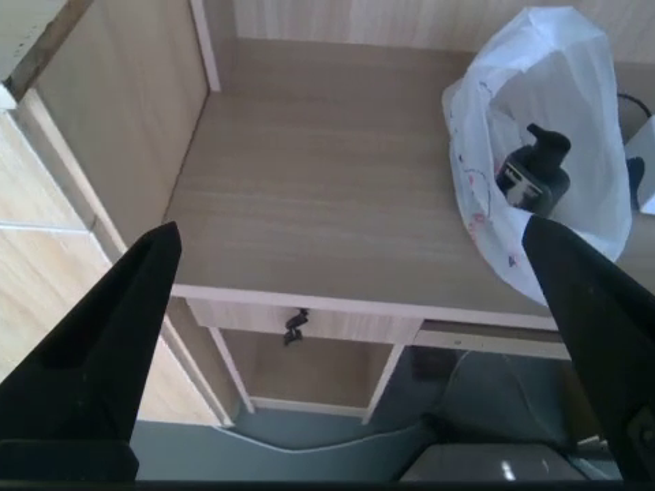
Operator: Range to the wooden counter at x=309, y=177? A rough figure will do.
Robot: 59 cm
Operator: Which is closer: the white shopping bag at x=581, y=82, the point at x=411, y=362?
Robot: The white shopping bag at x=581, y=82
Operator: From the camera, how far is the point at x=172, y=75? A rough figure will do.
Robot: 53 cm
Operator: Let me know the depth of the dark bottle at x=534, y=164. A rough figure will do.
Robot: 47 cm
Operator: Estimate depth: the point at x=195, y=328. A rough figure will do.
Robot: 68 cm
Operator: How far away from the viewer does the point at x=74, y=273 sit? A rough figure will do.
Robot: 46 cm
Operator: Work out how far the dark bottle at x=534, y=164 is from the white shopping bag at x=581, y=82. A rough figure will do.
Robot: 19 cm
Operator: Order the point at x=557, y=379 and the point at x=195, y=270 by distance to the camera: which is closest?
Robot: The point at x=195, y=270
